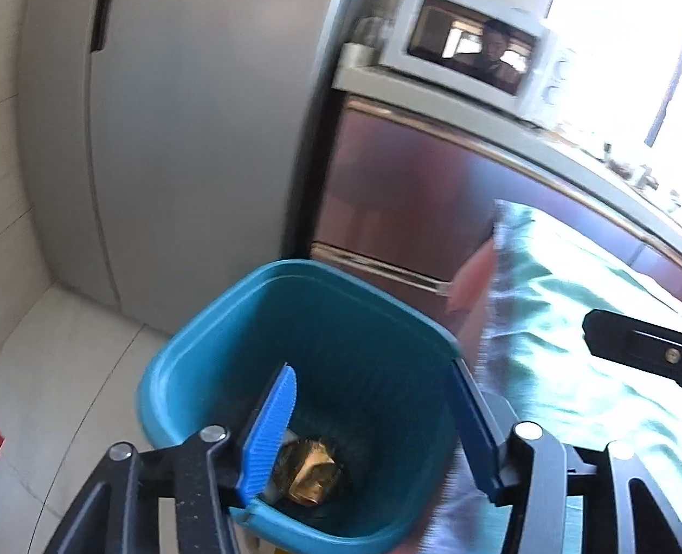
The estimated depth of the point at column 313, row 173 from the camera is 25.3 in.
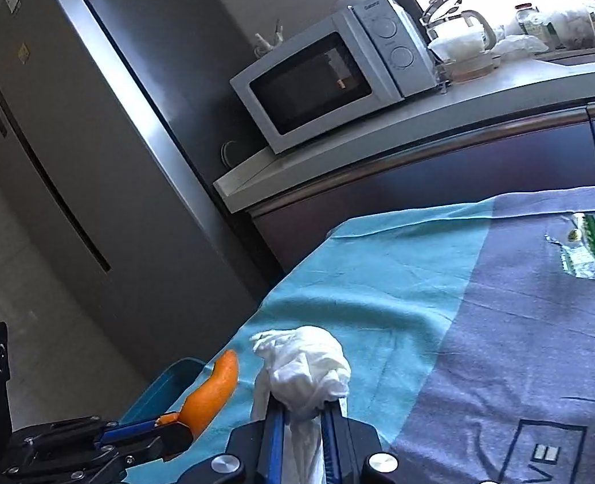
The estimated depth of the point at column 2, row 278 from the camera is 41.8 in.
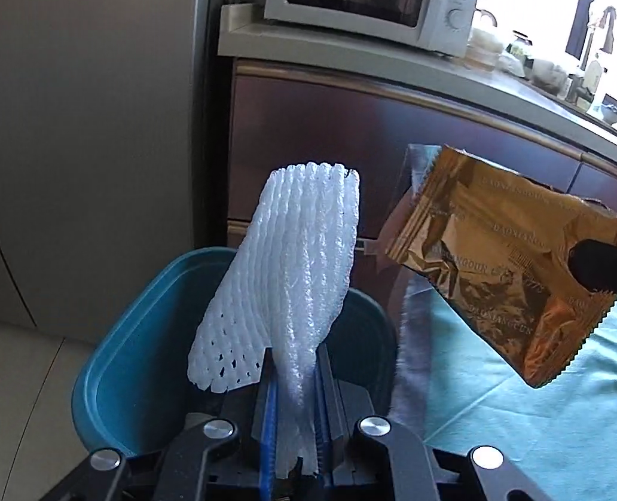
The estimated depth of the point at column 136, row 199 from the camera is 23.7 in.
